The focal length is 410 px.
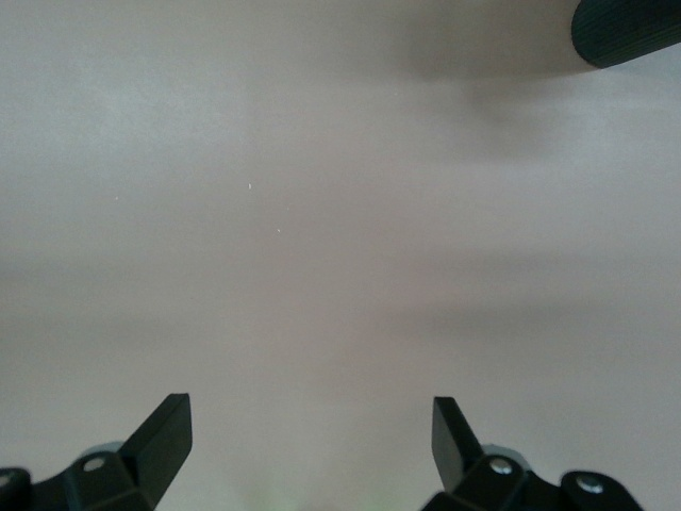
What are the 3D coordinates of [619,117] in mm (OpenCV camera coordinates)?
(361, -182, 532)

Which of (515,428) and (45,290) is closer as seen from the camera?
(45,290)

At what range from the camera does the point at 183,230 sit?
0.544 metres

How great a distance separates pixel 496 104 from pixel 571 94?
3.89 inches

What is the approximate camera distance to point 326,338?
1.911ft

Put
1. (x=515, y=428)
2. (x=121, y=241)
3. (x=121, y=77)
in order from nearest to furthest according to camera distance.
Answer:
(x=121, y=77) → (x=121, y=241) → (x=515, y=428)

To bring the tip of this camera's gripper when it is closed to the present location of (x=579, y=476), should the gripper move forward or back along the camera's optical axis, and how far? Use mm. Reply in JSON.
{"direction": "back", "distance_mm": 64}

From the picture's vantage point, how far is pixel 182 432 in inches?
5.71

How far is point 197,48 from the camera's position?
1.635ft

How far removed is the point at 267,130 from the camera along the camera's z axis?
1.710 ft

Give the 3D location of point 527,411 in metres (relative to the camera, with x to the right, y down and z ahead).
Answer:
(0.278, 0.233, 0.617)

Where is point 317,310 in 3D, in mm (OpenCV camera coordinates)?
(-36, 74, 573)

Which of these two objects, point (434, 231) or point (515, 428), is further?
point (515, 428)

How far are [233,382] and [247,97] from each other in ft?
1.282

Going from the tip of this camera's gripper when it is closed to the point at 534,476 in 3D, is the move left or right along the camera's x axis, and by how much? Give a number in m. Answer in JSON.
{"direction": "right", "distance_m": 0.062}

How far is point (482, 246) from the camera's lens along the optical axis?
0.562 metres

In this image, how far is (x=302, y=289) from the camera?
566 mm

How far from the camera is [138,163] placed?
1.720 ft

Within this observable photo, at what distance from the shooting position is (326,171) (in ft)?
1.754

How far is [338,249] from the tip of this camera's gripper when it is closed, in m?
0.399

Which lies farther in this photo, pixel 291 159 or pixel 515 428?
pixel 515 428

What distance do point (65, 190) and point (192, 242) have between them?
0.173 metres

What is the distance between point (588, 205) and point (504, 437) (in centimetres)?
36.2

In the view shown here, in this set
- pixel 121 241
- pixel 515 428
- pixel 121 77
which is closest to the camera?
pixel 121 77

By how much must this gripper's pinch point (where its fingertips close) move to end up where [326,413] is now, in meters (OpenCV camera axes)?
(-0.014, 0.171, 0.444)

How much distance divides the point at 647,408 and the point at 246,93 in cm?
73.8

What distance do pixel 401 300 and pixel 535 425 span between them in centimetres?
29.3
